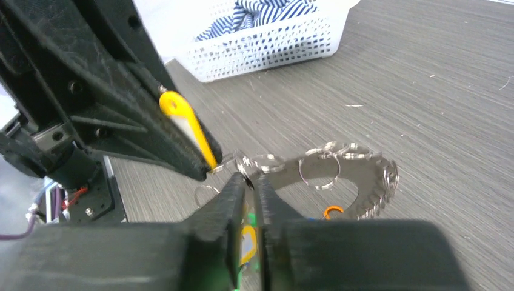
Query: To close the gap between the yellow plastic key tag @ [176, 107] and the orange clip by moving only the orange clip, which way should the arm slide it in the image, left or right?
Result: left
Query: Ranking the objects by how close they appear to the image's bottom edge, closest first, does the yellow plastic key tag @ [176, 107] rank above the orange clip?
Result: no
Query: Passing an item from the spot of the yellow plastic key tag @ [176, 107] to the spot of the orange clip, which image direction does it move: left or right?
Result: right
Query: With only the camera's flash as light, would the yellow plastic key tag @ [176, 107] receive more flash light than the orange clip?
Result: yes
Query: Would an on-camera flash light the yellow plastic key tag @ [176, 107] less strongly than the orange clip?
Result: no
